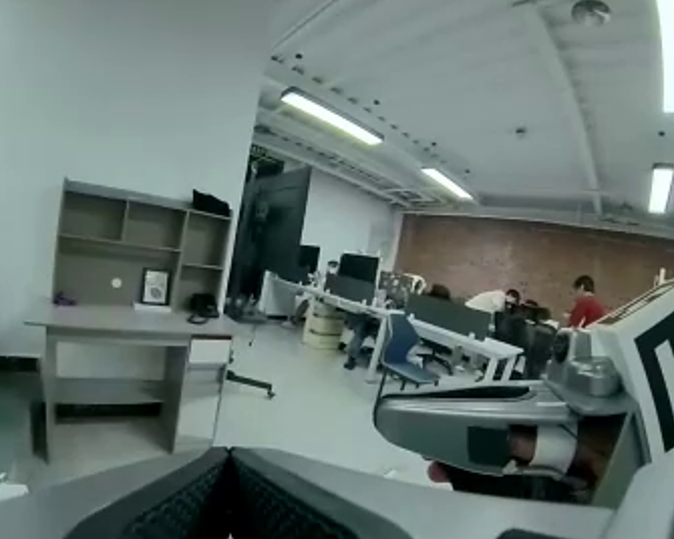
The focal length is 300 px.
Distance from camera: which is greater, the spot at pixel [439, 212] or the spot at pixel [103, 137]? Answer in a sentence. The spot at pixel [439, 212] is further.
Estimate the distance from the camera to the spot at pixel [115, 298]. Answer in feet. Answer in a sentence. That's 4.2 ft.
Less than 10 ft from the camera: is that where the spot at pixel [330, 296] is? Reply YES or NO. NO
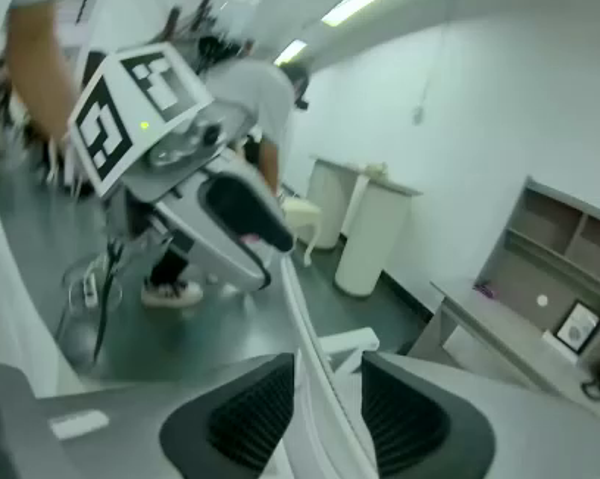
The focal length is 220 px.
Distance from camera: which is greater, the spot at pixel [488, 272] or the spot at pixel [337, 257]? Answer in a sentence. The spot at pixel [337, 257] is further.
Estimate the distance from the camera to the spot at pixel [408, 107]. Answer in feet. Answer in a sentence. That's 5.1 ft.
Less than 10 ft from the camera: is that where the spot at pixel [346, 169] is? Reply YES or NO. YES
